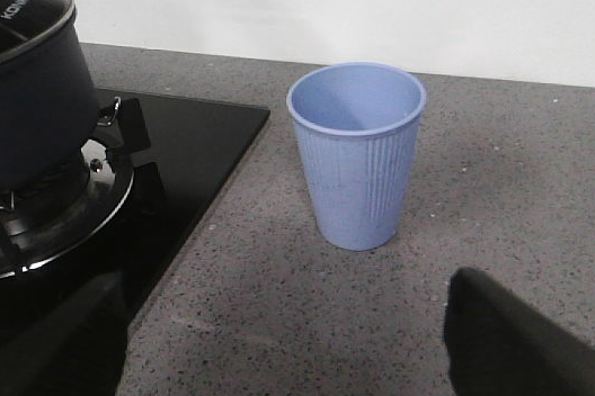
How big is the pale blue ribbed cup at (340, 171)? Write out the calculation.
Actual size ~ 12.0 cm
Endpoints: (326, 238), (364, 62)
Apparent size = sqrt((364 - 326)**2 + (238 - 62)**2) = 180 px
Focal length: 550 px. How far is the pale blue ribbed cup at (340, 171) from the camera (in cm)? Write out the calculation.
Distance = focal length * actual size / apparent size = 550 * 12.0 / 180 = 36.7 cm
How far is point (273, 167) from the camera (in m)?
0.459
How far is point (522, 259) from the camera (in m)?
0.358
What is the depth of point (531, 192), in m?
0.408
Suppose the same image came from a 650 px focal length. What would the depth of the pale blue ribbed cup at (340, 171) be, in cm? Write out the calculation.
Distance = focal length * actual size / apparent size = 650 * 12.0 / 180 = 43.3 cm
